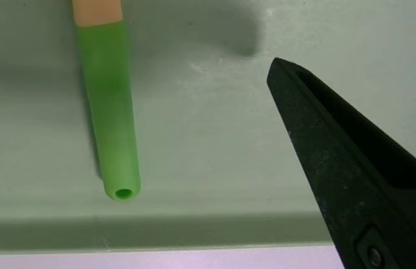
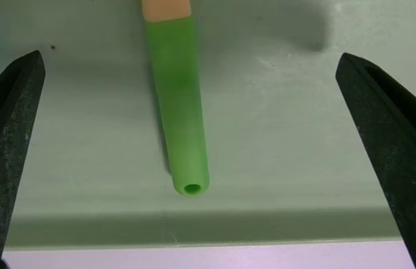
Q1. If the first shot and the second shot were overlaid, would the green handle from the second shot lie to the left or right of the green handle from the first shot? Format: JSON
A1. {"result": "right"}

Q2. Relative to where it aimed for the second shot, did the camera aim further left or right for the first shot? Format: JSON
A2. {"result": "right"}

